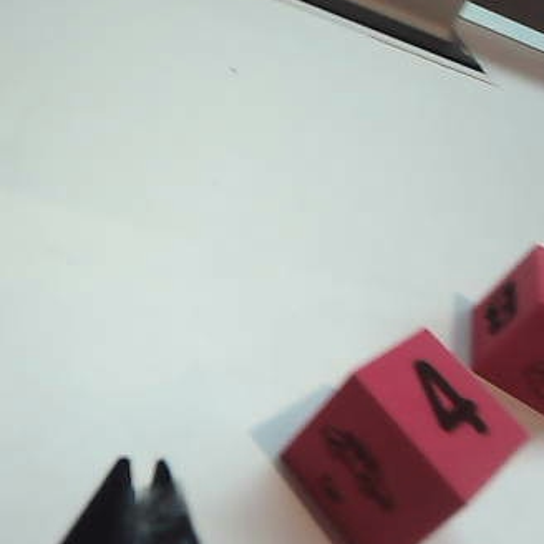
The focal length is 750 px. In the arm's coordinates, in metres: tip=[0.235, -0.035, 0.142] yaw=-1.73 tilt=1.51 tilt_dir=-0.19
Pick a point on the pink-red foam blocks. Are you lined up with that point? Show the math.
Pink-red foam blocks: pixel (402, 446)
Where the gripper would land if it went straight down: below the picture
Gap right in the picture ≈ 0.105 m
Gap up in the picture ≈ 0.094 m
Picture right, in the arm's axes = (cos(yaw), sin(yaw)) = (cos(-1.73), sin(-1.73)) = (-0.159, -0.987)
Picture up, in the arm's axes = (-sin(yaw), cos(yaw)) = (0.987, -0.159)
Move = gap right × picture right + gap up × picture up = 0.105 × (-0.159, -0.987) + 0.094 × (0.987, -0.159) = (0.076, -0.119) m
Target = tip + move = (0.235, -0.035) + (0.076, -0.119) = (0.311, -0.154) m
Distance to move = √(0.076² + (-0.119)²) = 0.141 m
Lined up (within 0.02 m)? 0.141 ≥ 0.02, so no
